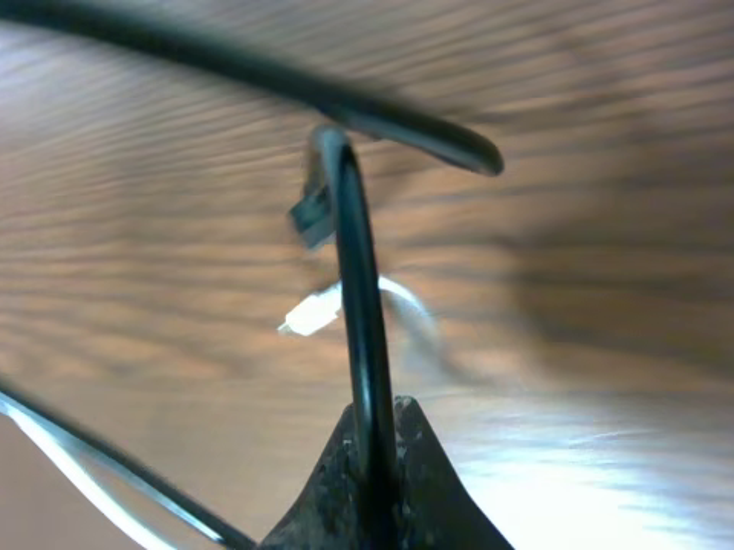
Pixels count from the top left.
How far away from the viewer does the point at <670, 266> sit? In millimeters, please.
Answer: 137 mm, roughly.
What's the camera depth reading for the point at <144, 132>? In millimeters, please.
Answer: It's roughly 260 mm from the lens.
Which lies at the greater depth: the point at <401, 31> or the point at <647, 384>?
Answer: The point at <401, 31> is the farther one.
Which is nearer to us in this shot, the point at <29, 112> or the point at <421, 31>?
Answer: Going with the point at <421, 31>.
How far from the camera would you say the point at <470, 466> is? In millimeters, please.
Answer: Estimated at 158 mm.
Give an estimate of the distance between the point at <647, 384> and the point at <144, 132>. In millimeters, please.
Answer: 253 mm
